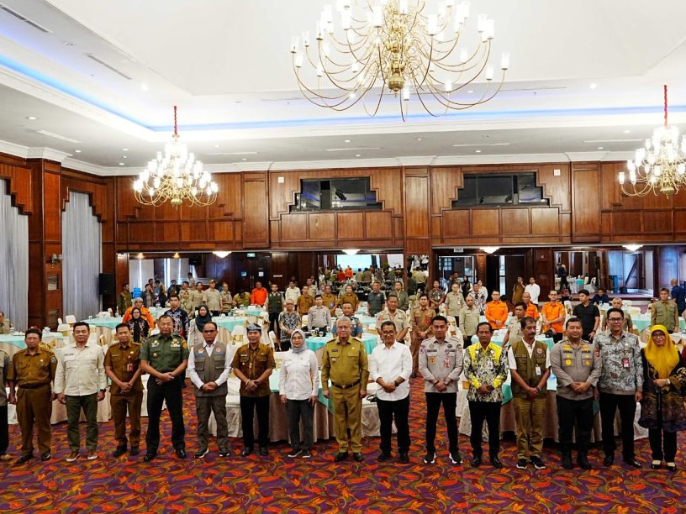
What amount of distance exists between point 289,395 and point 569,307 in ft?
27.2

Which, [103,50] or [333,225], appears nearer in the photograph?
[103,50]

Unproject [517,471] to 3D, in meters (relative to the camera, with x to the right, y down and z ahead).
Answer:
(1.59, 1.96, 5.15)

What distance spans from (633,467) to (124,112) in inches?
401

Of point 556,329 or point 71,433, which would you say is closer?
point 71,433

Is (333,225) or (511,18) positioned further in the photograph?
(333,225)

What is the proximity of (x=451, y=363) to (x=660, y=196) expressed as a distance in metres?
10.9

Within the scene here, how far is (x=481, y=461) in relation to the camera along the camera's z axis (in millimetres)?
5390

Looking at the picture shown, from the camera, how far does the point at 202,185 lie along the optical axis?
33.3 feet

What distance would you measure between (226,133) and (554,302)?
23.7 ft

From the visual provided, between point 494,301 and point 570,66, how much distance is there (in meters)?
4.06

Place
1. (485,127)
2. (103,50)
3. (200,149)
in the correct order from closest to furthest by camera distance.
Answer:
(103,50) < (485,127) < (200,149)

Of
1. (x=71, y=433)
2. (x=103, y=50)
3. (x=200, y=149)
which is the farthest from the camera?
(x=200, y=149)

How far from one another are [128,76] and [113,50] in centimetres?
115

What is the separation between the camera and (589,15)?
8.03 meters

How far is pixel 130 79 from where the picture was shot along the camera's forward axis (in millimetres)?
9307

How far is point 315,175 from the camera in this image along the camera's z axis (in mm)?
14874

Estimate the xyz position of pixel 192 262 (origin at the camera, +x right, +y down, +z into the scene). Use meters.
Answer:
(-4.67, 0.17, 18.09)

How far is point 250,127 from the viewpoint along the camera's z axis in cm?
1182

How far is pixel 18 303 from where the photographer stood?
12638 millimetres

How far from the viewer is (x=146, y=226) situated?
15.7 metres

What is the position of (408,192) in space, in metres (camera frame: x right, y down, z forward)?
(1.66, -1.63, 14.40)

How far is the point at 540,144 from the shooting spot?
12.6 metres
